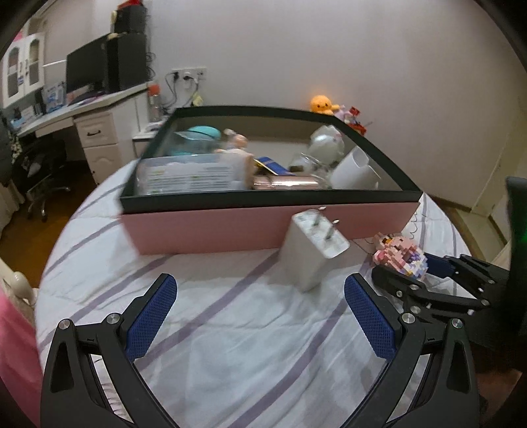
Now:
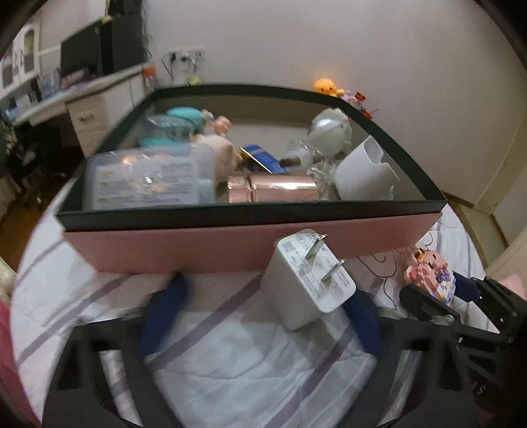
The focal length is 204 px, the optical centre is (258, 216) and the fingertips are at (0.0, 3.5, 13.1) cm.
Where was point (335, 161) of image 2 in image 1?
[330, 169]
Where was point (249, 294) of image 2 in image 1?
[271, 264]
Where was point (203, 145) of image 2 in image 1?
[233, 154]
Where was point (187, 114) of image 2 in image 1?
[208, 131]
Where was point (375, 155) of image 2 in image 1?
[362, 161]
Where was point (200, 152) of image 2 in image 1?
[232, 159]
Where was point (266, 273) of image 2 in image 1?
[283, 247]
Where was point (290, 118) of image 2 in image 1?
[292, 135]
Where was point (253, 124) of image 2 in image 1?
[261, 141]
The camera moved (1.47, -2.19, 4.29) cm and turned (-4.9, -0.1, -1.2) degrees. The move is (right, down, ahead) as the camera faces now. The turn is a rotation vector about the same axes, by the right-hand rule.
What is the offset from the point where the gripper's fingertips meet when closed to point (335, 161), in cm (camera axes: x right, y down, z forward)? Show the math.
Match in image 1: (330, 169)
Lens distortion: small
With the camera's turn undone = (330, 169) rotated by (4.9, 0.1, 1.2) degrees = (333, 152)
Shift in y = 152 − 161 = -9 px, too small to triangulate
Depth ≈ 20.9 cm
Right of the camera ≈ 8.6 cm
Down from the camera ≈ -6.2 cm
Offset = (right, down, depth) − fingertips = (8.6, -6.2, 20.9) − (0.0, 3.5, 13.1) = (8.6, -9.7, 7.8) cm
Between the fingers? no
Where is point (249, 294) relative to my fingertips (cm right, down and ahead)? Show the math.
Match in image 1: (271, 264)
Lens distortion: small
With the camera's turn undone = (271, 264) rotated by (4.9, 0.1, 1.2) degrees = (270, 246)
Shift in y = 246 − 294 = -48 px
Pixels from centre = 246 − 216 = 30 px
Depth = (focal length × move down − pixels from centre × move ahead) ÷ shift = (204 × (-2.19) − 30 × 4.29) ÷ (-48) = (-446.76 − 128.7) ÷ (-48) = -575.46 ÷ (-48) = 12.0 cm
Right of the camera ≈ -0.6 cm
Down from the camera ≈ 4.9 cm
Offset = (right, down, depth) − fingertips = (-0.6, 4.9, 12.0) − (0.0, 3.5, 13.1) = (-0.6, 1.4, -1.1) cm
Between the fingers? maybe
